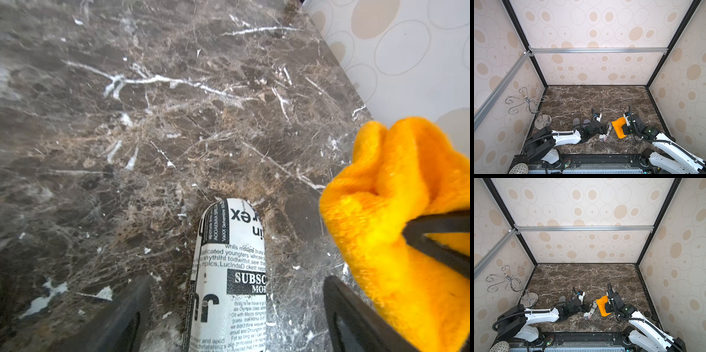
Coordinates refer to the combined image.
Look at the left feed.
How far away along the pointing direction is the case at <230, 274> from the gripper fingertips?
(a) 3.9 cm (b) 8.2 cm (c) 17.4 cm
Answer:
(a) 3.9 cm
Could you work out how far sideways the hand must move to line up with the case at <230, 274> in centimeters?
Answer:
Left 0.3 cm.
